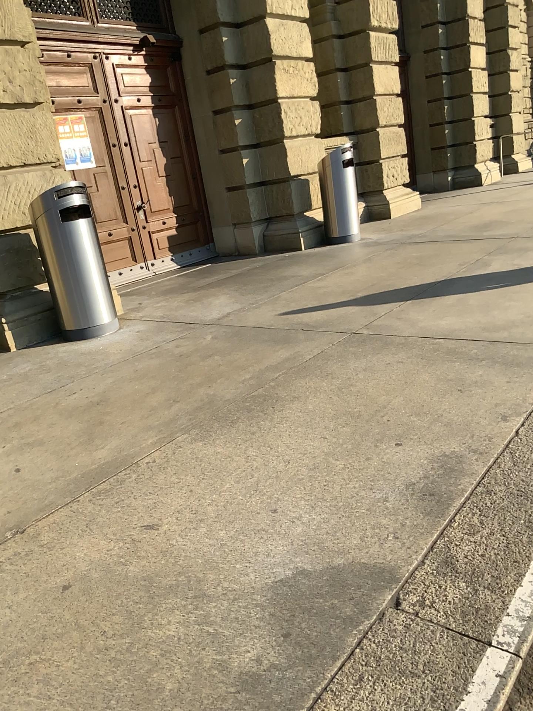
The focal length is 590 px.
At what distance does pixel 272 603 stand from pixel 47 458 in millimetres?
1572

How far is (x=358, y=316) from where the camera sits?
4.28 metres

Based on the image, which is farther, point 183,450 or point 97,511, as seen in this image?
point 183,450

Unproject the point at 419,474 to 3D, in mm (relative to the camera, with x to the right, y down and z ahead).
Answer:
(572, 473, 2186)

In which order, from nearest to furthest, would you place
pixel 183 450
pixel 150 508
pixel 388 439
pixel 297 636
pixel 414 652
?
pixel 414 652 → pixel 297 636 → pixel 150 508 → pixel 388 439 → pixel 183 450

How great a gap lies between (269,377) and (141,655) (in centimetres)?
194

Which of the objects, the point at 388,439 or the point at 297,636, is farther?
the point at 388,439

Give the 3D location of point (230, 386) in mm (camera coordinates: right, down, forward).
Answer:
(-197, 217, 3324)

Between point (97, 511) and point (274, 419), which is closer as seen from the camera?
point (97, 511)

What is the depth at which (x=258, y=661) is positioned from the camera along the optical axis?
4.84ft

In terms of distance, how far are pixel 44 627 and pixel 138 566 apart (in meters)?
0.33

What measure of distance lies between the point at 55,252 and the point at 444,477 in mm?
3830

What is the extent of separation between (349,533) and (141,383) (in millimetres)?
2001

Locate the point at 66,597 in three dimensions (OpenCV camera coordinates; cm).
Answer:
(-62, 77, 182)

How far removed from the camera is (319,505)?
2094 millimetres

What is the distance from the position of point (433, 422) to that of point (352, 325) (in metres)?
1.62

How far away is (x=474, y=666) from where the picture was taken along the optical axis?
4.48 ft

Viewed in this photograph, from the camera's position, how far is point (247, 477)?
2352 millimetres

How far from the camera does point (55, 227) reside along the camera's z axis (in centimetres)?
482

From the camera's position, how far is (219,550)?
6.34 ft

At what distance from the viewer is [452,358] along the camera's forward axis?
10.7ft

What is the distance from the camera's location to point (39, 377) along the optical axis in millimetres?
3967

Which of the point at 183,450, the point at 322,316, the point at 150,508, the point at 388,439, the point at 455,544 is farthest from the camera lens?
the point at 322,316
